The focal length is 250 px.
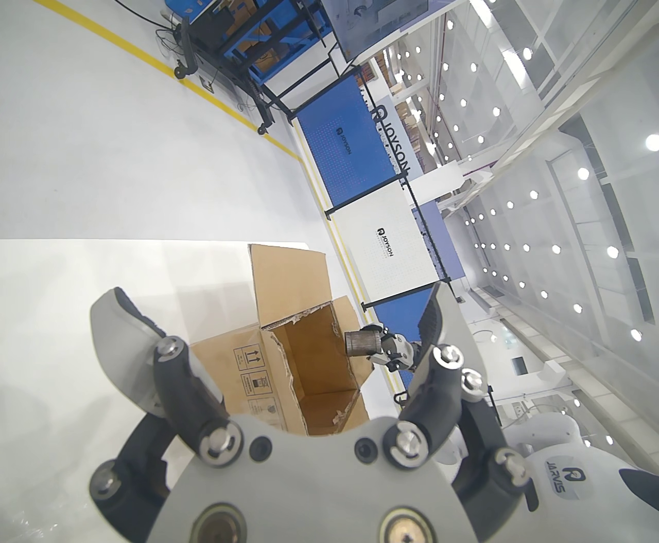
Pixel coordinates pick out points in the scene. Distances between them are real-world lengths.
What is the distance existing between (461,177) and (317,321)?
5.263 metres

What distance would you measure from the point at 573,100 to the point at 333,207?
12.260 feet

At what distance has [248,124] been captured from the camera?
2.328 meters

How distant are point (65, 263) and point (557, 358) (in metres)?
7.577

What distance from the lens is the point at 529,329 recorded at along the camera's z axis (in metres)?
5.744

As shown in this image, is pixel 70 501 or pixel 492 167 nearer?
pixel 70 501

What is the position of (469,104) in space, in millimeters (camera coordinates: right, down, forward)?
(3273, -3645, 5009)

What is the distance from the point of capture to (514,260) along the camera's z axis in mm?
6039

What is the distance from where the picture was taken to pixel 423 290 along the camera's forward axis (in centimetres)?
299.8

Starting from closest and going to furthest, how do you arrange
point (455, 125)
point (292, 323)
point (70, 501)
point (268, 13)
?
point (70, 501) → point (292, 323) → point (268, 13) → point (455, 125)

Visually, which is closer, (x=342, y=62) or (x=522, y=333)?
(x=342, y=62)

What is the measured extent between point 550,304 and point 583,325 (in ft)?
2.623

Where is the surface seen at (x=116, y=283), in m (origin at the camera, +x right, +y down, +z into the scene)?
(-0.286, 0.010, 0.345)

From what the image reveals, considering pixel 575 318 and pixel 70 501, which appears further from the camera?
pixel 575 318

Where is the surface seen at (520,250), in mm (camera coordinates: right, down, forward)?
(5042, -637, 5872)

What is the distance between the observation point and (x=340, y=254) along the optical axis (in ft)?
10.929

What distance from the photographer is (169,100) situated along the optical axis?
58.26 inches

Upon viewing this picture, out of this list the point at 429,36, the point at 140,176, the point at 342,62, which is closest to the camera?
the point at 140,176

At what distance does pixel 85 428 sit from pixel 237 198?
1.709 m

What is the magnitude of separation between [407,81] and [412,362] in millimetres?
7085

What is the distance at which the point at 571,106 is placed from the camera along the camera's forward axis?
10.780 ft

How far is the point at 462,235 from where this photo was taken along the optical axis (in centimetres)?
638.3

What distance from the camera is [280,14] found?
1863mm
